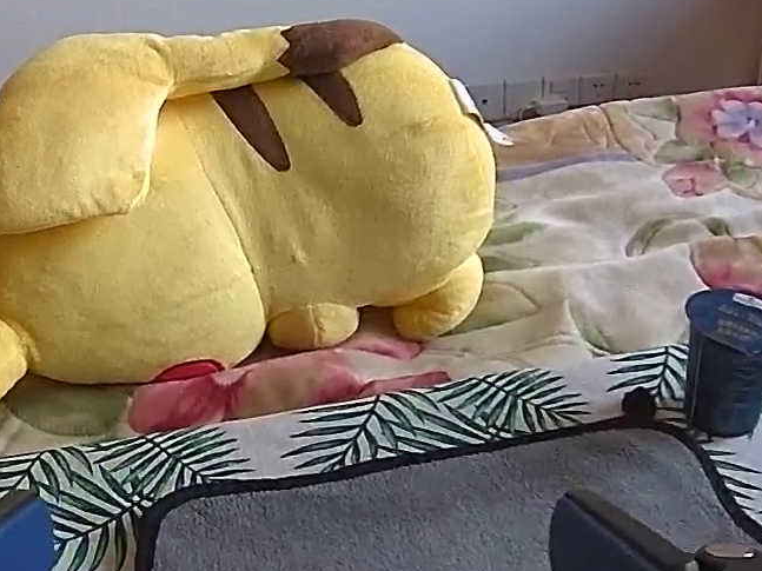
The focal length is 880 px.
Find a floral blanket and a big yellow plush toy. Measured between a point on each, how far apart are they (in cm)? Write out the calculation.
Floral blanket: at (713, 214), depth ≈ 74.2 cm
Big yellow plush toy: at (230, 214), depth ≈ 56.2 cm
Offset in the image plane ≈ 42.2 cm
Depth offset = 74.2 − 56.2 = 18.0 cm
Distance = √(offset in the image plane² + depth offset²) = √(42.2² + 18.0²) = 45.9 cm
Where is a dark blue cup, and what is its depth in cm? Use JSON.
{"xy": [736, 362], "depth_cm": 42.9}
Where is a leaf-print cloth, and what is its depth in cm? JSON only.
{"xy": [418, 415], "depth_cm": 49.6}
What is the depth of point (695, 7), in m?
1.615
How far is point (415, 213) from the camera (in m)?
0.576
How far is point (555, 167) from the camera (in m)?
0.838
